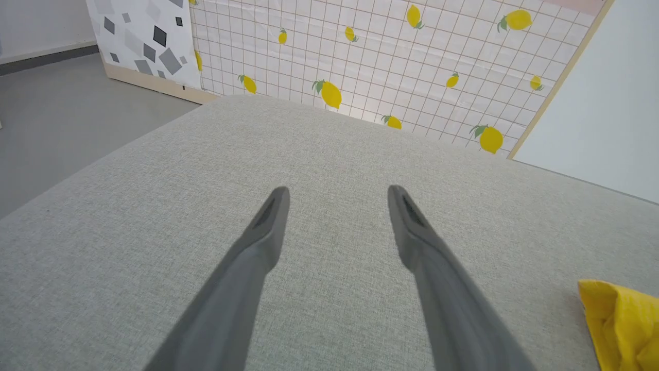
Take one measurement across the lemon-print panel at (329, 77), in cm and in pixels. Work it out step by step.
Real size ≈ 128.8 cm
Edges: (201, 77), (559, 77)
Size in pixels = 559 - 201 = 358 px
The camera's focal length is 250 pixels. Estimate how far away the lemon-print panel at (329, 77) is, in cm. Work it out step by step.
Depth = focal length * real size / size in pixels = 250 * 128.8 / 358 = 89.9 cm
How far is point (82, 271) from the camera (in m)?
0.17
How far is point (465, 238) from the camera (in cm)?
23.6
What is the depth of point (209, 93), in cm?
109.8
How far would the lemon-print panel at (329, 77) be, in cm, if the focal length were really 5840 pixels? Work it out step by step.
Depth = focal length * real size / size in pixels = 5840 * 128.8 / 358 = 2101.1 cm
